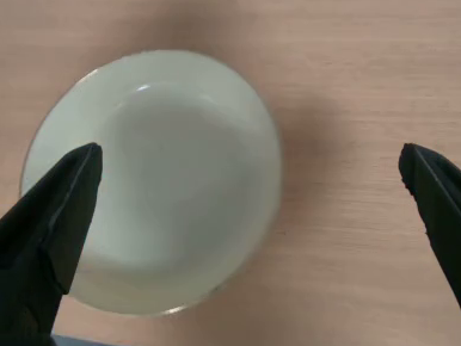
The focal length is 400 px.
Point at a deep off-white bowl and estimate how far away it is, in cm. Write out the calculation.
Pixel: (172, 113)
Endpoints: (104, 66), (212, 290)
Span in the image = √((212 − 104)² + (290 − 66)²) = 249 px
Actual span ≈ 14.9 cm
Depth = focal length × actual span ÷ span in the image = 400 × 14.9 ÷ 249 = 23.9 cm
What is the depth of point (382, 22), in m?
0.26
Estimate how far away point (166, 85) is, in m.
0.25
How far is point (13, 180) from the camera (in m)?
0.26
